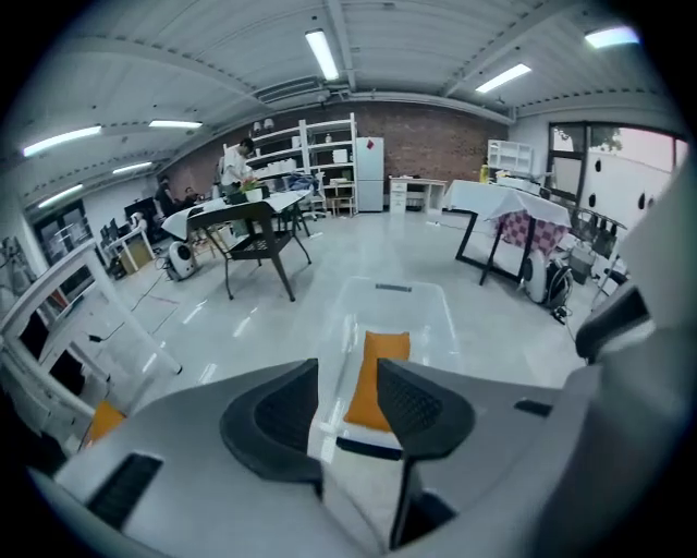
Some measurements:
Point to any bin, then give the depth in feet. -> (429,306), 2.5 ft
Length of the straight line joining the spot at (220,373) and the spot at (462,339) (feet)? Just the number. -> 4.3
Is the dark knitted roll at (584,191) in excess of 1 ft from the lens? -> not in this picture
